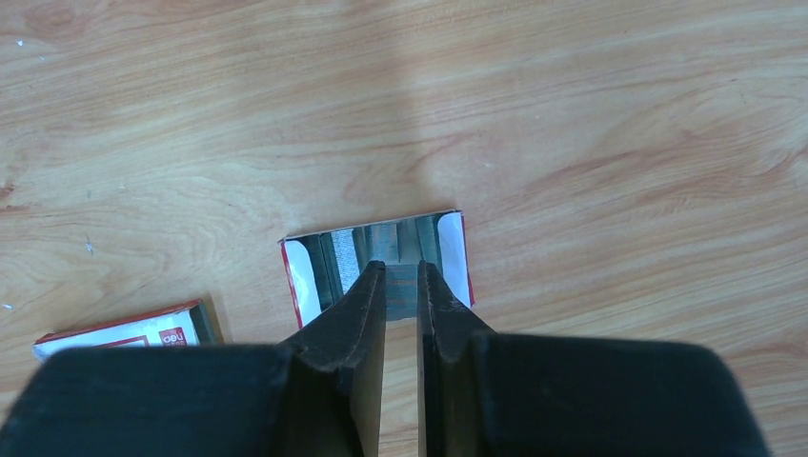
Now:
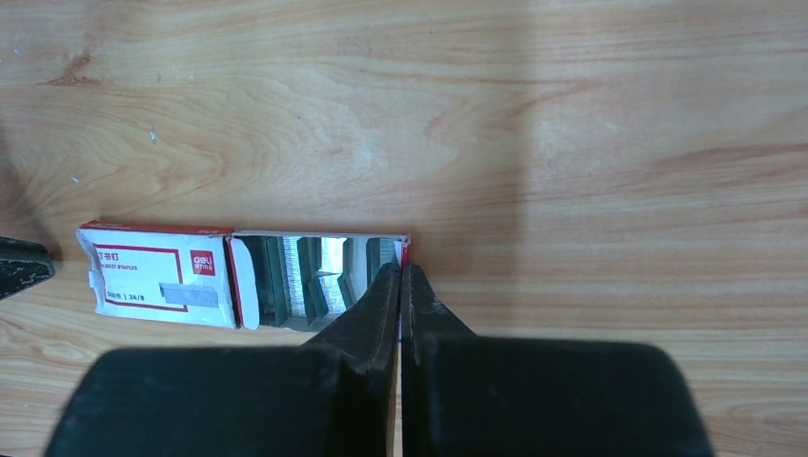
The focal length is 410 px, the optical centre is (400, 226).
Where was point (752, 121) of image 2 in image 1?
[585, 143]
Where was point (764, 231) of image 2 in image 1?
[619, 222]
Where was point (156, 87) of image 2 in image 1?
[87, 202]
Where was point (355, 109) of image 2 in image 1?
[279, 188]
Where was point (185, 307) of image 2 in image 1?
hidden
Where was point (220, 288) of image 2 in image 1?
hidden
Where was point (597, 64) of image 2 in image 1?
[466, 120]
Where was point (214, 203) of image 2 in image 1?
[161, 297]
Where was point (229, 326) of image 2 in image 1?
hidden
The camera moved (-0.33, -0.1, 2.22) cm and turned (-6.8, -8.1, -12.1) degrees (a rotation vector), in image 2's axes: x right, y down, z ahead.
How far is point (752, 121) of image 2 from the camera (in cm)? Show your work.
Same point in image 1: (585, 143)
Lens distortion: small
With the camera's turn undone = (585, 143) rotated by (6.8, 8.1, 12.1) degrees = (687, 134)
Shift in x = 687 - 752 = -65 px
Pixels from centre = 687 - 400 = 287 px
Depth = (focal length * move right - pixels from centre * move ahead) / shift = (410 * (-0.33) - 287 * 2.22) / (-65) = (-135.3 - 637.14) / (-65) = -772.44 / (-65) = 11.9 cm
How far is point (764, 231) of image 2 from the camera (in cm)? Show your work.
Same point in image 1: (619, 222)
Lens distortion: small
With the camera's turn undone = (619, 222) rotated by (6.8, 8.1, 12.1) degrees = (701, 228)
Shift in x = 701 - 764 = -63 px
Pixels from centre = 701 - 400 = 301 px
Depth = (focal length * move right - pixels from centre * move ahead) / shift = (410 * (-0.33) - 301 * 2.22) / (-63) = (-135.3 - 668.22) / (-63) = -803.52 / (-63) = 12.8 cm
